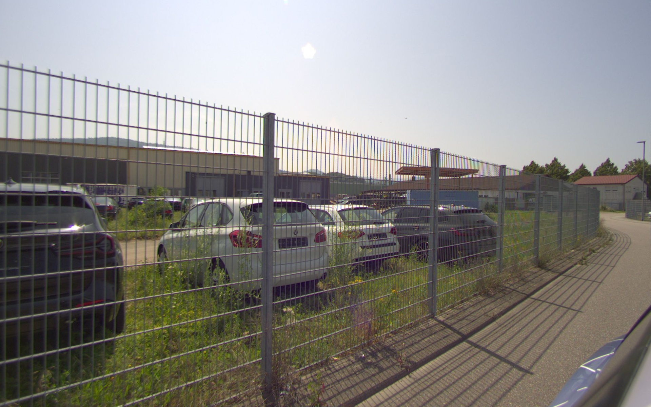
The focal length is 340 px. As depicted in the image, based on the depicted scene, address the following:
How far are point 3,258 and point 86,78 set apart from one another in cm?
183

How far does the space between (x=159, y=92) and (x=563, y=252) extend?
1089 cm

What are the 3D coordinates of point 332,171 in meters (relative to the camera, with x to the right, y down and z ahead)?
(0.11, -0.24, 3.03)

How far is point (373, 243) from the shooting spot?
6636 millimetres

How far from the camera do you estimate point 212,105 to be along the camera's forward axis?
231cm

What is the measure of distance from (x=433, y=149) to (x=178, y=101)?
304 cm

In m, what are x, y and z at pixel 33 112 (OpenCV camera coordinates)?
(-1.44, -0.42, 1.68)

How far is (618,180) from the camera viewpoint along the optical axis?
74856mm

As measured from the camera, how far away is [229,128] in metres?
2.30

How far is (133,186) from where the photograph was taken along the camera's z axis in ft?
6.95

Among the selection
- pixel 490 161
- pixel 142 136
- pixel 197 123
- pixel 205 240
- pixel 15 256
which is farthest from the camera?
pixel 490 161

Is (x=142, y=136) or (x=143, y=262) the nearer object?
(x=142, y=136)

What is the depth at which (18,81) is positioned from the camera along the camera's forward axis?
1648 mm

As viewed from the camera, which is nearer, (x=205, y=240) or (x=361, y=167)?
(x=361, y=167)

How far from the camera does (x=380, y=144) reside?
3.50 metres

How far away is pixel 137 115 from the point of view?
197 cm

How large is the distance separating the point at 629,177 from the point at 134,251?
98.1 metres

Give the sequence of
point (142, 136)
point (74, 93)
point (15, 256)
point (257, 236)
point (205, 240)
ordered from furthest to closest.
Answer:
point (205, 240) > point (257, 236) > point (15, 256) > point (142, 136) > point (74, 93)

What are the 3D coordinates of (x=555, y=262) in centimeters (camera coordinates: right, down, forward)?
(585, 149, 839)

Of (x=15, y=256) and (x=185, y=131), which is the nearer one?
(x=185, y=131)

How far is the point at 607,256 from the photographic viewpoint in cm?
938

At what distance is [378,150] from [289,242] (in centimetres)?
205

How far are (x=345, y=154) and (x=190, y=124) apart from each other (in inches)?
57.1
